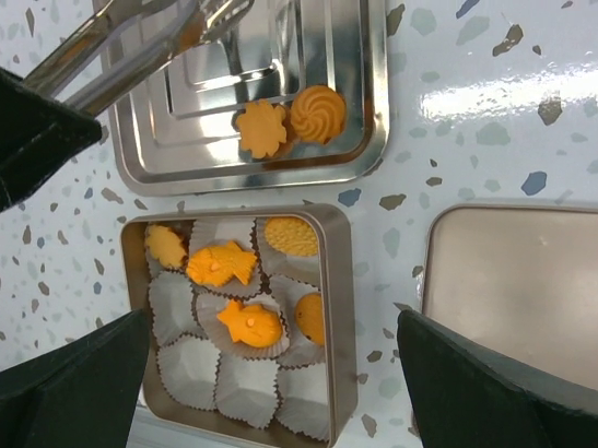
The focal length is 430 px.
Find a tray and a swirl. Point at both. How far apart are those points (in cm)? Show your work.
Tray: at (174, 133), depth: about 38.5 cm
Swirl: at (317, 117), depth: about 30.8 cm
Offset in the image plane: about 12.2 cm
Depth offset = 38.5 - 30.8 = 7.7 cm
Straight-line distance = sqrt(offset in the image plane^2 + depth offset^2) = sqrt(12.2^2 + 7.7^2) = 14.4 cm
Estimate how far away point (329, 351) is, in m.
0.299
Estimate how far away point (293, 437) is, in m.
0.349
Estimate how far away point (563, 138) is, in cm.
25.6
